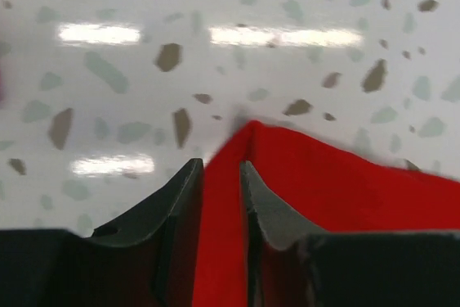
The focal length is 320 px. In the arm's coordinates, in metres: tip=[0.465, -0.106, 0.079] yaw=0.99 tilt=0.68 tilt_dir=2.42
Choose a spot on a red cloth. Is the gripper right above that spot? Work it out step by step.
Red cloth: pixel (346, 192)
Going straight down, the gripper lands at: (212, 134)
Error right in the picture ≈ 0.097 m
Error up in the picture ≈ -0.046 m
Picture right, in the arm's axes = (cos(yaw), sin(yaw)) = (cos(0.99), sin(0.99)) = (0.549, 0.836)
Picture up, in the arm's axes = (-sin(yaw), cos(yaw)) = (-0.836, 0.549)
Move = error right × picture right + error up × picture up = 0.097 × (0.549, 0.836) + (-0.046) × (-0.836, 0.549) = (0.092, 0.056) m
Goal = tip + move = (0.465, -0.106) + (0.092, 0.056) = (0.557, -0.050) m
Length of the move = √(0.092² + 0.056²) = 0.108 m
Lined up (within 0.02 m)? 0.108 ≥ 0.02, so no
